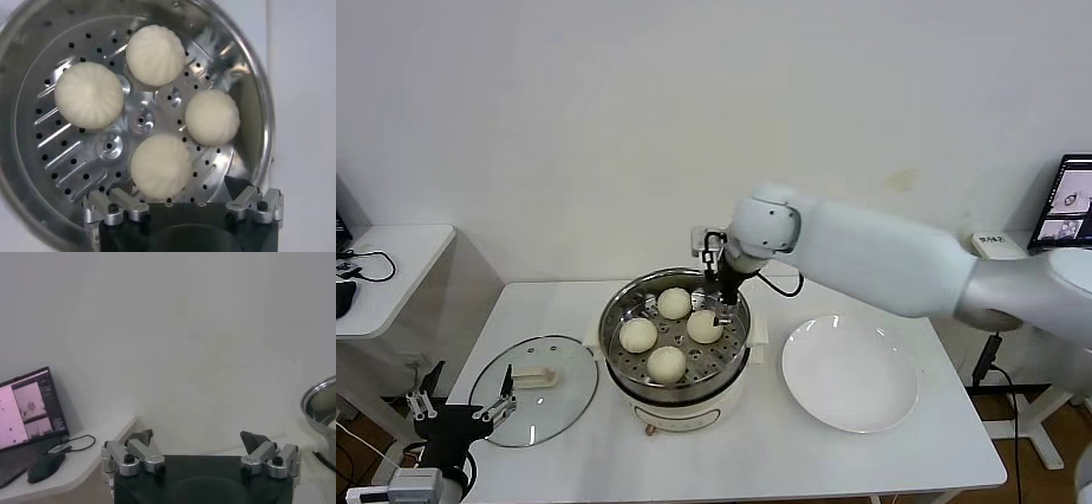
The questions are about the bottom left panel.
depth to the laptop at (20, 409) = 87 cm
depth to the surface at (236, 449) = 71 cm
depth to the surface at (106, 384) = 81 cm
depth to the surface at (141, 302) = 72 cm
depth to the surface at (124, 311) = 74 cm
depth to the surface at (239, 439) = 73 cm
